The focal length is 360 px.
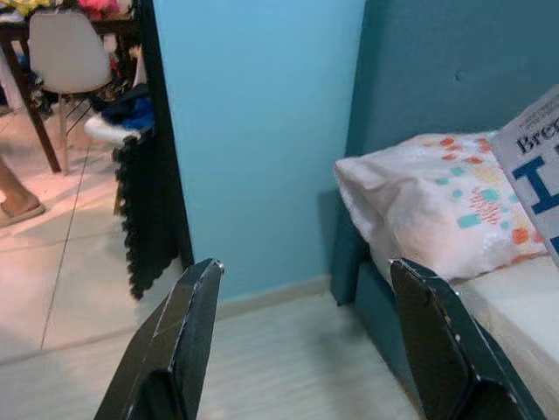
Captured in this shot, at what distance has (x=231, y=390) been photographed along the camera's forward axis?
2.936 ft

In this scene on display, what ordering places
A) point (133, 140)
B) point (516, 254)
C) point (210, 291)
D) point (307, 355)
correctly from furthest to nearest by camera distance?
point (307, 355), point (133, 140), point (516, 254), point (210, 291)

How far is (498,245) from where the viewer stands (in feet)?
1.979

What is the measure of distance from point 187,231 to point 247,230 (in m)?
0.156

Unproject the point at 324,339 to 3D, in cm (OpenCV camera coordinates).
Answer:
(12.3, 37.7, 102.8)

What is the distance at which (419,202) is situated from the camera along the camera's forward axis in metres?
0.656

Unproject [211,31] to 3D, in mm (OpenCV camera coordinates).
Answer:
(-130, -329, 655)

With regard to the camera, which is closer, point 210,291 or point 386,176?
point 210,291

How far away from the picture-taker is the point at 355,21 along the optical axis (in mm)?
735

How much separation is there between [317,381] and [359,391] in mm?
108

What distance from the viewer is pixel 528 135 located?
0.270 metres

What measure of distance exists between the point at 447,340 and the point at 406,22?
2.462ft

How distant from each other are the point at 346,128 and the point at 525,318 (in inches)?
21.13

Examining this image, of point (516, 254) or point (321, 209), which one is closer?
point (516, 254)

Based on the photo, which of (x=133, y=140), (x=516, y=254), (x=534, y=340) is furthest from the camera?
(x=133, y=140)

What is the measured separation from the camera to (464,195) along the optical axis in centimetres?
63.5

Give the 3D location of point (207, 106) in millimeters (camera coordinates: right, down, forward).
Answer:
(-153, -211, 730)

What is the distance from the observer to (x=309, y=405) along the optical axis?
2.849 feet

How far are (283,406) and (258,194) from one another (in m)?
0.521

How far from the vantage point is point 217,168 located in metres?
0.815

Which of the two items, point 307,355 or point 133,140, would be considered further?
point 307,355

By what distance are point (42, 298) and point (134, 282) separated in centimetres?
33.0

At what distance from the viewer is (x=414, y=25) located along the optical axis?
69.5 cm
